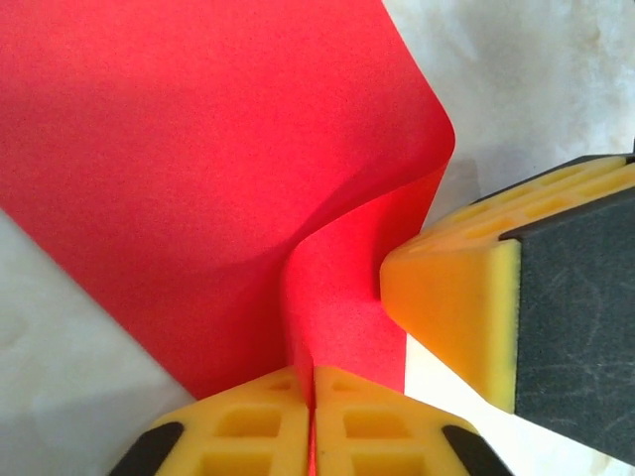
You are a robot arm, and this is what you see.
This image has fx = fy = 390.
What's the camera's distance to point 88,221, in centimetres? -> 7.1 cm.
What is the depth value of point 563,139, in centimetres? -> 15.3 cm.
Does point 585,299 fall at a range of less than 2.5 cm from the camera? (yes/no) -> No.
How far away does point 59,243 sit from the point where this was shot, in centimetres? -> 6.8 cm.
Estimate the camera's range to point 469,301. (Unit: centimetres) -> 7.2 cm.
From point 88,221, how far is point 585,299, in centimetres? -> 8.5 cm.
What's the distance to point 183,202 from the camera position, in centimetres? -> 7.9 cm.
